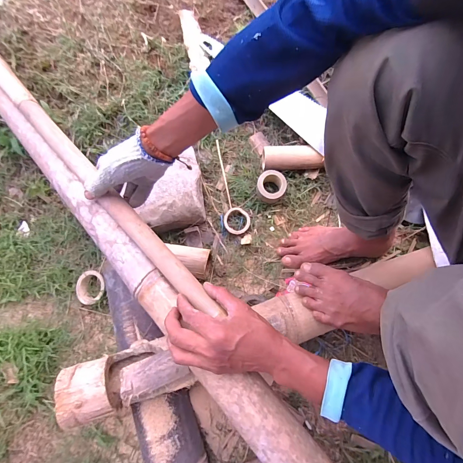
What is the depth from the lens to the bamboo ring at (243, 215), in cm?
66.3
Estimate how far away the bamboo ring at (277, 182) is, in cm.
66.6
